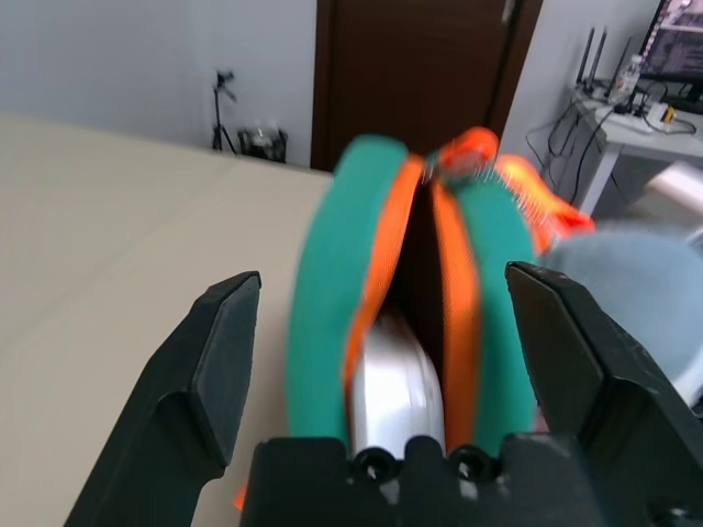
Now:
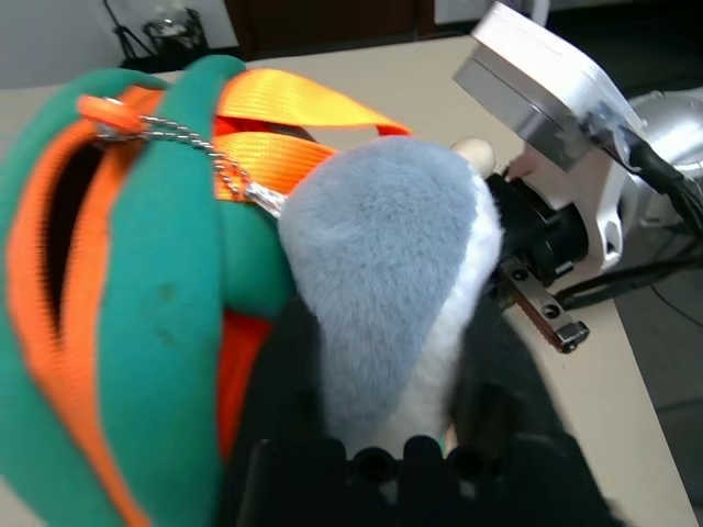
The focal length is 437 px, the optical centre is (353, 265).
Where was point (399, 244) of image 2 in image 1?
[664, 271]
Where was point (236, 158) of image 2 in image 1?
[522, 203]
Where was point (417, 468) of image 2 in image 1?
on the gripper
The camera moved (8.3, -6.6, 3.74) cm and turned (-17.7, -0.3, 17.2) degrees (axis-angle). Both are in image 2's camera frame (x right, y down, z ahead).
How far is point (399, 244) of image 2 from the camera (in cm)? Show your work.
Same point in image 1: (664, 271)
Lens distortion: small
With the camera's turn undone = (664, 271) rotated by (17.7, 0.3, -17.2) degrees = (658, 30)
Disparity in x = 658 - 399 = 259 px
Pixels from centre = 658 - 353 = 305 px
Depth = (focal length * move right - pixels from centre * move ahead) / disparity = (437 * 8.3 - 305 * 3.74) / 259 = (3627.1 - 1140.7) / 259 = 2486.4 / 259 = 9.6 cm
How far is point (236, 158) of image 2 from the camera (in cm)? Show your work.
Same point in image 1: (522, 203)
Lens distortion: small
With the camera's turn undone = (522, 203) rotated by (17.7, 0.3, -17.2) degrees = (494, -1)
Disparity in x = 494 - 236 = 258 px
Pixels from centre = 494 - 353 = 141 px
Depth = (focal length * move right - pixels from centre * move ahead) / disparity = (437 * 8.3 - 141 * 3.74) / 258 = (3627.1 - 527.34) / 258 = 3099.76 / 258 = 12.0 cm
